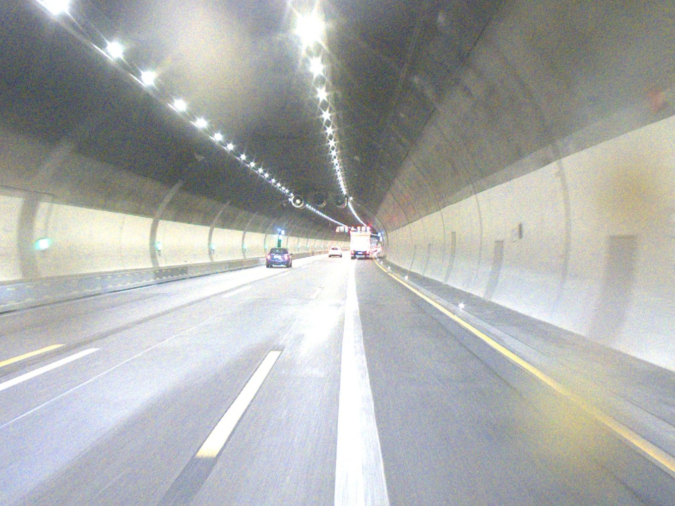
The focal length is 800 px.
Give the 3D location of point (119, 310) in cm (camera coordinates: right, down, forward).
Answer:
(-498, 126, 1856)

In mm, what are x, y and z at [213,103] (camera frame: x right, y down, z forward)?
(-5804, -6686, 37645)

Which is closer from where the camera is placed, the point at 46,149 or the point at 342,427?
the point at 342,427

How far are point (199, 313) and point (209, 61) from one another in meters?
14.7

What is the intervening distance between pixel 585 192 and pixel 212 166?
138 feet

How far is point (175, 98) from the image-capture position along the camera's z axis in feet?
114

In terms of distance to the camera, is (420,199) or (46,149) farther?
(420,199)

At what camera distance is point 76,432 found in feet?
21.4

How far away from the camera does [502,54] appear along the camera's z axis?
14903mm

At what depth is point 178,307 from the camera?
19.6 meters

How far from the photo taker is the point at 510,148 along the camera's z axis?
60.8 feet

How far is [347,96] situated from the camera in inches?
1256

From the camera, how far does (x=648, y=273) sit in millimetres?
10832

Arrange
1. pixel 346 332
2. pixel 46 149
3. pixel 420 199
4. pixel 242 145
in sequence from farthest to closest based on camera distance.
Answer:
1. pixel 242 145
2. pixel 420 199
3. pixel 46 149
4. pixel 346 332

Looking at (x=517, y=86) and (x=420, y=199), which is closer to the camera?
(x=517, y=86)

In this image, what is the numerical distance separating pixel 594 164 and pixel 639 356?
3.78 m

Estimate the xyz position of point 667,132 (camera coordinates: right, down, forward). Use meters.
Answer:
(4.19, -1.46, 9.99)

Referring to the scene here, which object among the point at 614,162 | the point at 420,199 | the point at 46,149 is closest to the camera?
the point at 614,162

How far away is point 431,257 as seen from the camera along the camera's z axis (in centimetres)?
4023

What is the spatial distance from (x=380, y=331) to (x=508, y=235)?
730 centimetres

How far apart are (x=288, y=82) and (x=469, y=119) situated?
14447mm

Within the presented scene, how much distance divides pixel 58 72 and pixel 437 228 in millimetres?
18589

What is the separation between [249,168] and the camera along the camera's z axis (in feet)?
201
